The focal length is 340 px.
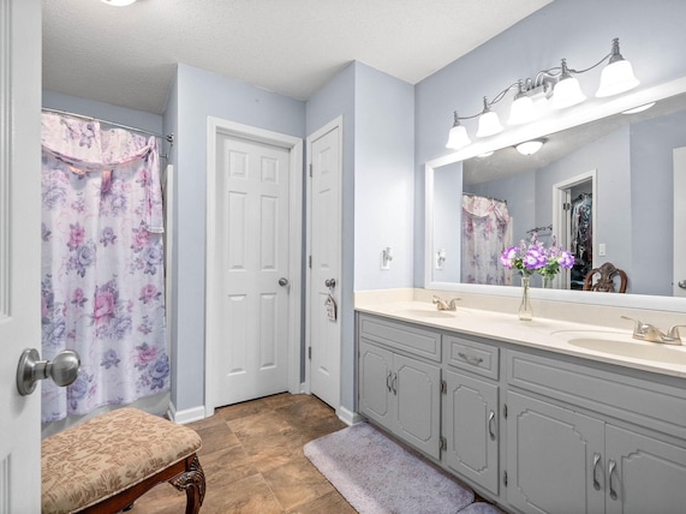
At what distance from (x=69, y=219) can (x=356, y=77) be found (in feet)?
6.73

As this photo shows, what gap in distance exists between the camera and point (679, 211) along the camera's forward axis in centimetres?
130

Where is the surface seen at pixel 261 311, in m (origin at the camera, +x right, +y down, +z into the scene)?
(-0.65, 0.44, 2.78)

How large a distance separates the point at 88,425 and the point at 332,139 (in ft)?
6.96

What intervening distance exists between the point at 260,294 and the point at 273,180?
94 centimetres

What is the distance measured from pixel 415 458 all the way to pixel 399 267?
1.23 m

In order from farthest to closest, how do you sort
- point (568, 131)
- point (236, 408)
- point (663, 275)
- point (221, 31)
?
point (236, 408) → point (221, 31) → point (568, 131) → point (663, 275)

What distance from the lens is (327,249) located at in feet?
8.46

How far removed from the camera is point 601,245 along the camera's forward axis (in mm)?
1554

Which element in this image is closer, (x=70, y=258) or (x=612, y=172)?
(x=612, y=172)

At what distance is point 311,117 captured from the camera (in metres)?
2.82

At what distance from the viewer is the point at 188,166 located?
7.89 feet

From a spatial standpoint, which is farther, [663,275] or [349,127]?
[349,127]

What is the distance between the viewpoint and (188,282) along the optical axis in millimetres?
2393

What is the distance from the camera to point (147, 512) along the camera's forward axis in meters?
1.56

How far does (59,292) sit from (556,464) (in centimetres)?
272

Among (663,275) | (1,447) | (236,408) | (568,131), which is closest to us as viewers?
(1,447)

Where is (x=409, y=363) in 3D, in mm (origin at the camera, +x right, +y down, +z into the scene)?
(366, 583, 1855)

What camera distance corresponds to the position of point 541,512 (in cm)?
124

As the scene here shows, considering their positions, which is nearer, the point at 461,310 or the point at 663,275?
the point at 663,275

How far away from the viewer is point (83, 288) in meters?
2.26

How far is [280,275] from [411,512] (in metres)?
1.87

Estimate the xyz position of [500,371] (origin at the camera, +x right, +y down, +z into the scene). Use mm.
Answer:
(661, 480, 1397)
